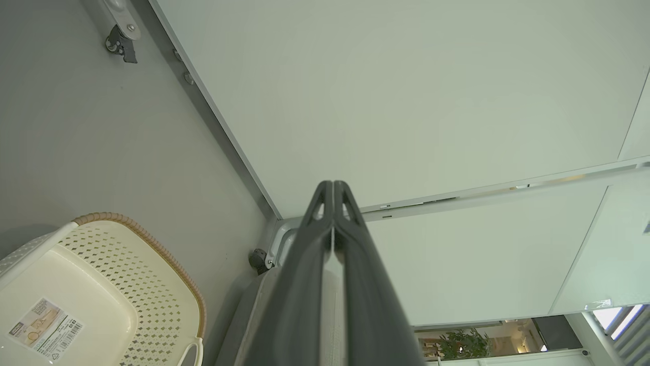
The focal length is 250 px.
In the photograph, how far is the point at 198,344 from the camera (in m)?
0.428

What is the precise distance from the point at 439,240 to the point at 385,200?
0.295m

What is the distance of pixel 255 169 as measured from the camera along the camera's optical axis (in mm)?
834

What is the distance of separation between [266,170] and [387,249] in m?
0.575

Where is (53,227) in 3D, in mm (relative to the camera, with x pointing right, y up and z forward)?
(-431, -83, 373)

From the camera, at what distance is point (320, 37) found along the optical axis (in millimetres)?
589

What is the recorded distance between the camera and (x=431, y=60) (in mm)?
595

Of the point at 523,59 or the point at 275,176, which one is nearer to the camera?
the point at 523,59

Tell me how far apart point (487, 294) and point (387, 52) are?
1.177m

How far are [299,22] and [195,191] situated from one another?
508mm

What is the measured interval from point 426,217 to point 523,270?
1.789 ft

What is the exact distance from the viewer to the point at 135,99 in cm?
55.5

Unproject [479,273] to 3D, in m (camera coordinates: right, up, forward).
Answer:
(0.661, -0.422, 1.049)

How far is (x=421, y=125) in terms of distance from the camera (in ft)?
2.287

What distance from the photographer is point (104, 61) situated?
1.637 ft

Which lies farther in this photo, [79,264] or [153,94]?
[153,94]

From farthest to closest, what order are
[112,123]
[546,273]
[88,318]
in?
1. [546,273]
2. [112,123]
3. [88,318]

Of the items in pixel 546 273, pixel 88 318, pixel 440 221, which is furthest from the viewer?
pixel 546 273

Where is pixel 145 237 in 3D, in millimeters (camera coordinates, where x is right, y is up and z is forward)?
(-269, -94, 368)

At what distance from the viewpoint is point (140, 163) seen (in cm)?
54.0

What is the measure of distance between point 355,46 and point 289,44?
16.0 cm

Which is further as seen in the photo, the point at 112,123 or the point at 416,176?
the point at 416,176

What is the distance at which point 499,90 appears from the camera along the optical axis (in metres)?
0.617
